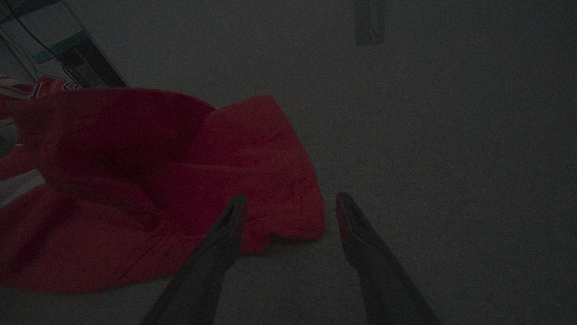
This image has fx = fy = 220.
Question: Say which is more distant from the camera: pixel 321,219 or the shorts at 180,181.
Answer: shorts at 180,181

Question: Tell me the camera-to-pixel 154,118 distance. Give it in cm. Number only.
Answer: 14.8

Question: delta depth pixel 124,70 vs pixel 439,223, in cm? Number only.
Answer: 75.9

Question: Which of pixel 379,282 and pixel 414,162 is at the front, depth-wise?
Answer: pixel 379,282

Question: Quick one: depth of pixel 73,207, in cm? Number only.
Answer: 16.9

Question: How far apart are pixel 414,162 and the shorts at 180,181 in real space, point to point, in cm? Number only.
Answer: 15.5

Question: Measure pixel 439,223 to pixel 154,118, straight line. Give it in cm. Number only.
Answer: 18.0

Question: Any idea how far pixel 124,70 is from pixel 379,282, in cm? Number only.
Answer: 113.0

